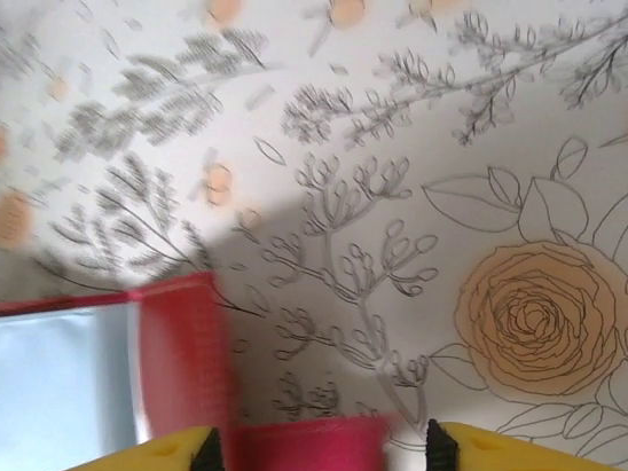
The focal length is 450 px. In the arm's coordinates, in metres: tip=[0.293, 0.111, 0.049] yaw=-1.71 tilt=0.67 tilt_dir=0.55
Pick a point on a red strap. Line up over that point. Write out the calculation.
Red strap: pixel (311, 460)
Where the gripper would land: (383, 406)
Error right in the image ≈ -0.018 m
Error up in the image ≈ -0.015 m
Image right, in the arm's axes = (cos(yaw), sin(yaw)) = (cos(-1.71), sin(-1.71)) = (-0.139, -0.990)
Image up, in the arm's axes = (-sin(yaw), cos(yaw)) = (0.990, -0.139)
Move = error right × image right + error up × image up = -0.018 × (-0.139, -0.990) + (-0.015) × (0.990, -0.139) = (-0.012, 0.020) m
New position = tip + move = (0.293, 0.111) + (-0.012, 0.020) = (0.281, 0.131) m
Distance to move = √((-0.012)² + 0.020²) = 0.023 m
Lined up before the move (within 0.02 m)? 0.023 ≥ 0.02, so no
